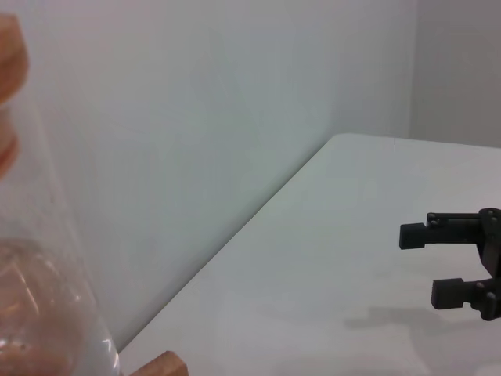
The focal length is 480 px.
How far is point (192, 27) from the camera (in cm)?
45.4
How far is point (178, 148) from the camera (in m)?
0.47
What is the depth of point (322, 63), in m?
0.72
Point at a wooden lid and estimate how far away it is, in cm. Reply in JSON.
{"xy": [12, 47], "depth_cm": 30.9}
